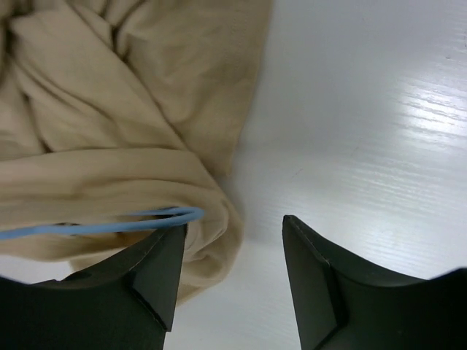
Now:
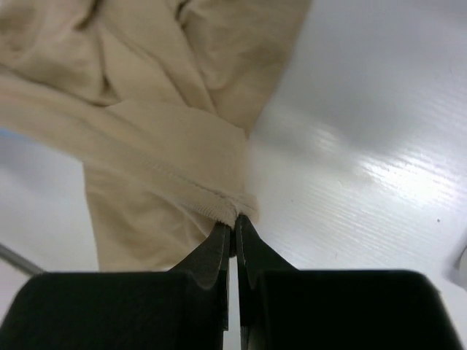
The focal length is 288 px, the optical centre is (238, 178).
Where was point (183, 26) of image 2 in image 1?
[125, 54]
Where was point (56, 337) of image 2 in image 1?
on the gripper
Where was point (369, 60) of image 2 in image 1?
[359, 54]
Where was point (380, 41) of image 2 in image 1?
[370, 29]
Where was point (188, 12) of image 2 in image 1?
[127, 36]
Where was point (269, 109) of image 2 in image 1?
[247, 132]
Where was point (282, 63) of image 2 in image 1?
[253, 77]
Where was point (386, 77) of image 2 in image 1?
[383, 73]
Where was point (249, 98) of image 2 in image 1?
[221, 124]
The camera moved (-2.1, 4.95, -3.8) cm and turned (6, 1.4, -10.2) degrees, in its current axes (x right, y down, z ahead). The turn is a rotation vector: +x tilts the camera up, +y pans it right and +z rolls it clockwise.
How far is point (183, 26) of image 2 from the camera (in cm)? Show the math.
In image 1: (125, 54)
Lens distortion: small
Corrected for the turn = (125, 54) rotated by (-6, -1.4, 10.2) degrees = (142, 70)
Parallax in y = 70 - 26 = 44 px
Pixels from centre = 70 - 178 = -108 px
Depth = (focal length · move down - pixels from centre · move ahead) / parallax = (288 · 4.95 - (-108) · (-3.8)) / 44 = (1425.6 - 410.4) / 44 = 1015.2 / 44 = 23.1 cm
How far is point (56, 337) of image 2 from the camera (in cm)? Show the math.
In image 1: it moves with the camera, so can't triangulate
Estimated depth ≈ 2.9 cm
